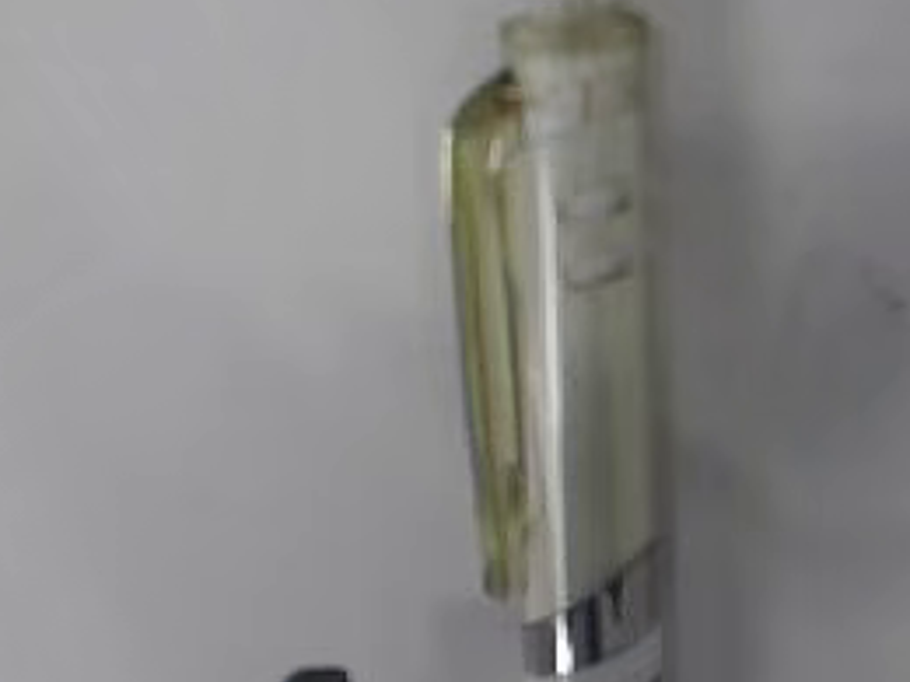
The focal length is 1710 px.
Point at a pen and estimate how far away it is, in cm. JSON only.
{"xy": [551, 141], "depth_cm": 12.5}
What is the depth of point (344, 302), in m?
0.137
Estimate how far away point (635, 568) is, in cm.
13.6
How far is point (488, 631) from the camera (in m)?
0.147
